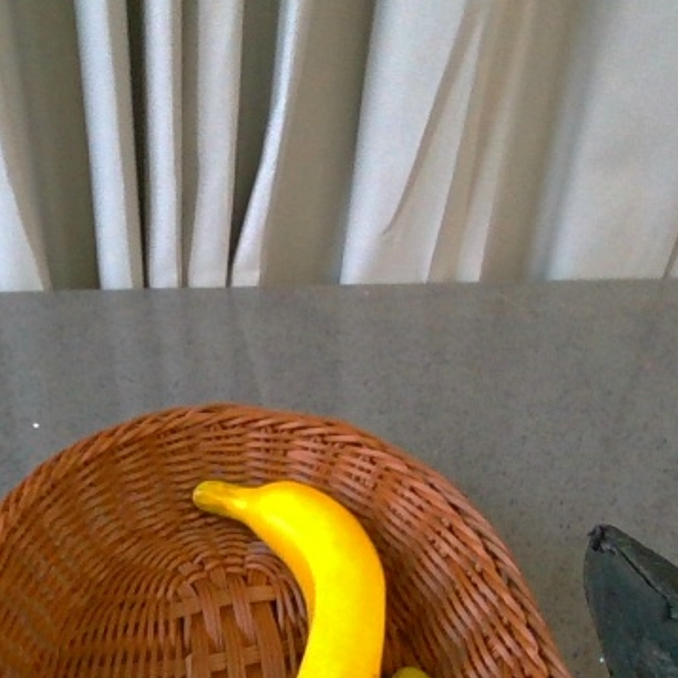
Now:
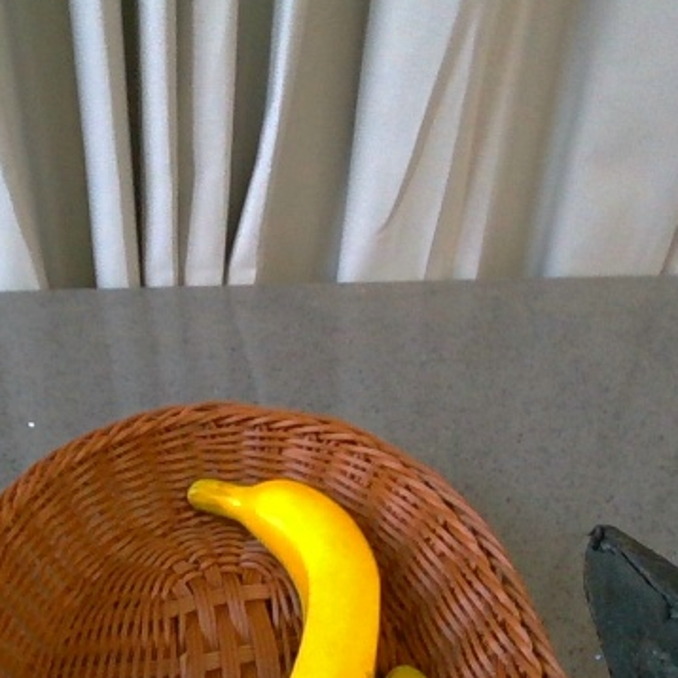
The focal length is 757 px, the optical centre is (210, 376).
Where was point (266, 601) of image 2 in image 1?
[271, 602]
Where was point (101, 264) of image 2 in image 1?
[105, 265]
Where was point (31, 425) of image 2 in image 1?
[35, 425]
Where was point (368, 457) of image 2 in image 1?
[373, 459]
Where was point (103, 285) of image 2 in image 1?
[106, 286]
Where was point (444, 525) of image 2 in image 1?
[449, 527]
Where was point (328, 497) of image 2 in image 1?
[333, 499]
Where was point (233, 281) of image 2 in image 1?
[237, 282]
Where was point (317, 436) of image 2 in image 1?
[322, 438]
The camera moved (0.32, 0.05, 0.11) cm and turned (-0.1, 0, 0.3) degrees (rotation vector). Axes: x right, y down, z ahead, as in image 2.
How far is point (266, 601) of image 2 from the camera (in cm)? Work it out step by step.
Same point in image 1: (271, 602)
Lens distortion: small
Without the rotation = (271, 602) rotated by (0.1, 0, -0.3) degrees = (272, 600)
Parallax in x = 272 - 266 = 6 px, too small to triangulate
Depth ≈ 35.8 cm
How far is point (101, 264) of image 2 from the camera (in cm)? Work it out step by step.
Same point in image 1: (105, 265)
Lens distortion: small
Without the rotation = (105, 265) rotated by (0.1, 0, -0.3) degrees = (104, 264)
Parallax in x = 104 - 101 = 3 px, too small to triangulate
Depth ≈ 66.4 cm
